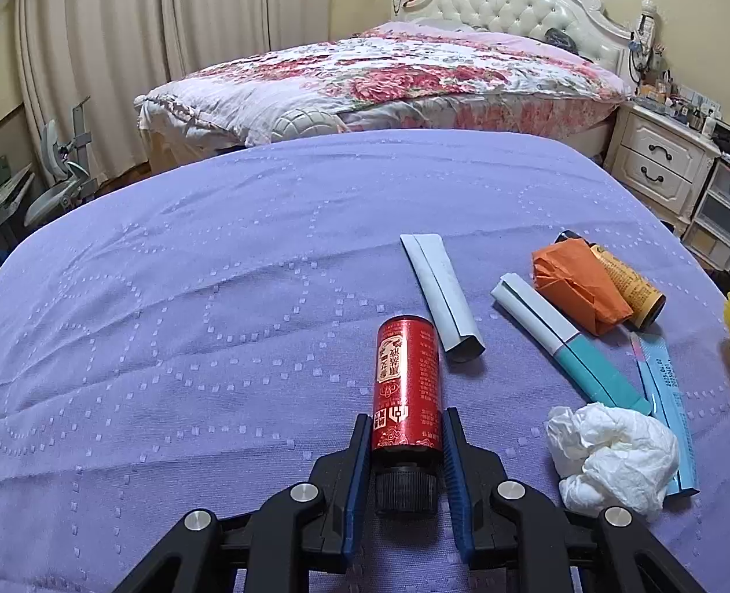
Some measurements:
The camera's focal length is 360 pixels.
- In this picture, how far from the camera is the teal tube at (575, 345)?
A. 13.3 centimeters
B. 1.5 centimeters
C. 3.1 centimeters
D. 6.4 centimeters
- A
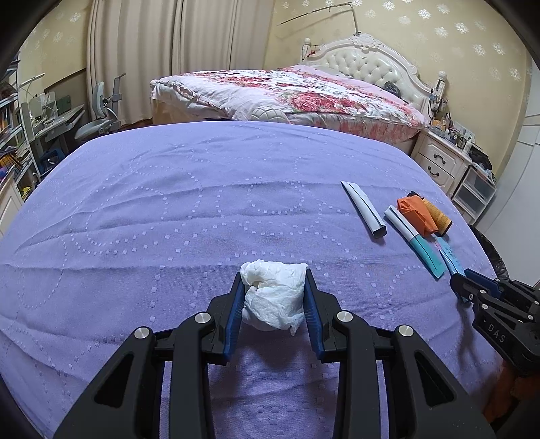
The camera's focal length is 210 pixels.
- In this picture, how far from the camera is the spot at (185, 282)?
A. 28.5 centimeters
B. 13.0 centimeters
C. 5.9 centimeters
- B
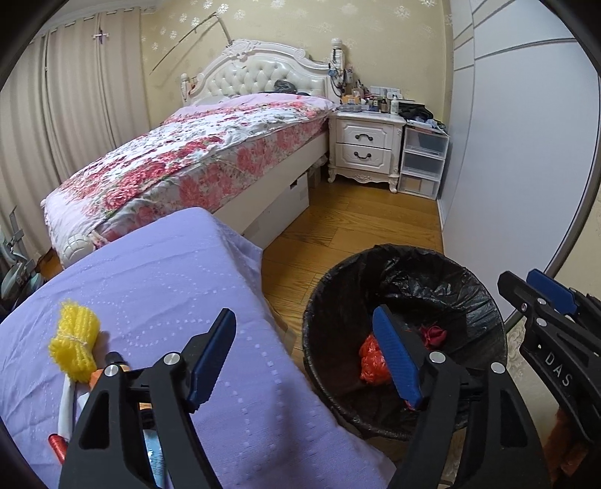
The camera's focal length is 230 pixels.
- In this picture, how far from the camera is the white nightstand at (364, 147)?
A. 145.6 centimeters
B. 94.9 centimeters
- A
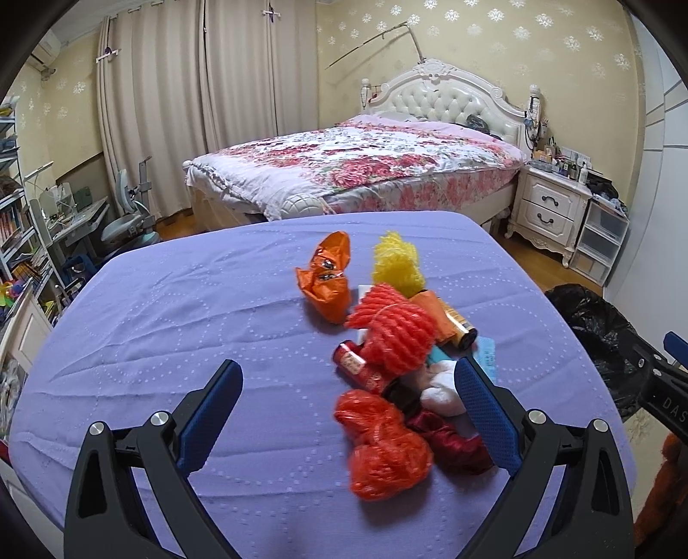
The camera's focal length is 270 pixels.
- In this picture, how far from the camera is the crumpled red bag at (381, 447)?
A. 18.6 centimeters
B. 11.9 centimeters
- B
